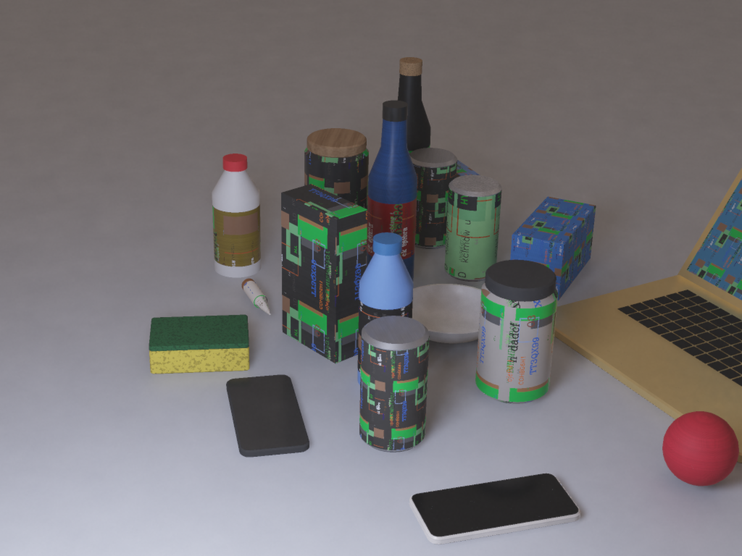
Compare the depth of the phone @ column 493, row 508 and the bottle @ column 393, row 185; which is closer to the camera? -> phone
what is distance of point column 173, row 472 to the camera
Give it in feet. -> 4.0
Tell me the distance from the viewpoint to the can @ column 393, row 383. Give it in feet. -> 4.0
